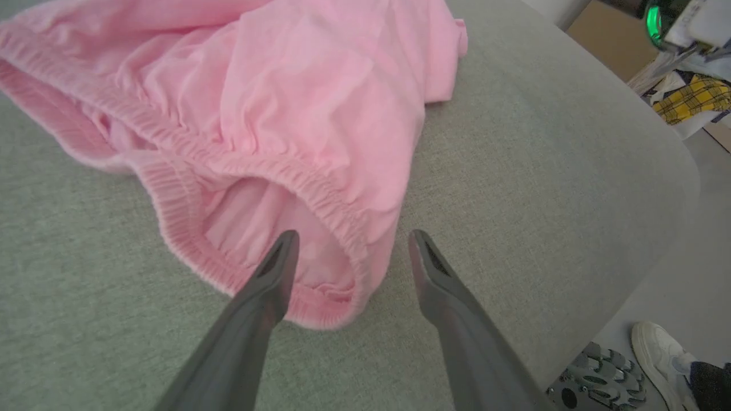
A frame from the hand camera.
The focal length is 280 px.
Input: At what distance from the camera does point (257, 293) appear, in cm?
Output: Approx. 7.2 cm.
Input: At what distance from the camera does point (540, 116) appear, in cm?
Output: Approx. 25.9 cm.
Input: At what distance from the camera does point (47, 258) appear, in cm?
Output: Approx. 10.8 cm.
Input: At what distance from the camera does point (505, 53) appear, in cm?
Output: Approx. 30.6 cm.
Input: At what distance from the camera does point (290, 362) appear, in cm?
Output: Approx. 12.1 cm.
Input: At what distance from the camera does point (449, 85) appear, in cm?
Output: Approx. 20.8 cm.
